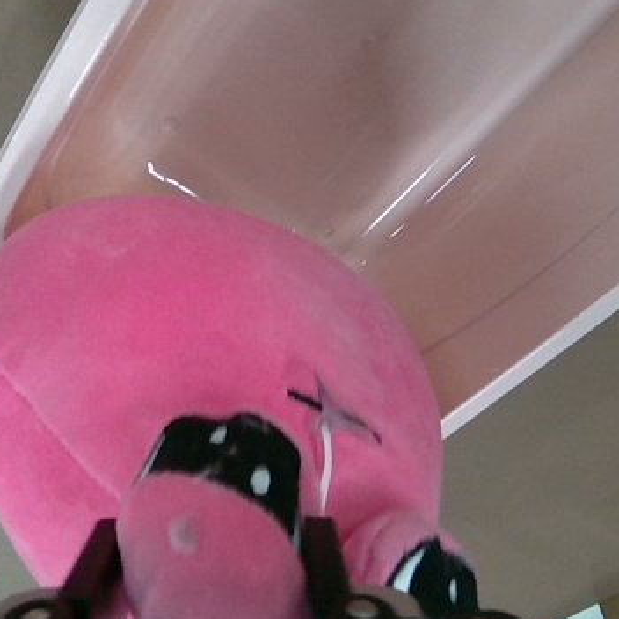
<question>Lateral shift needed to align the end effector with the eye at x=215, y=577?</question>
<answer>Approximately 2 mm to the right.</answer>
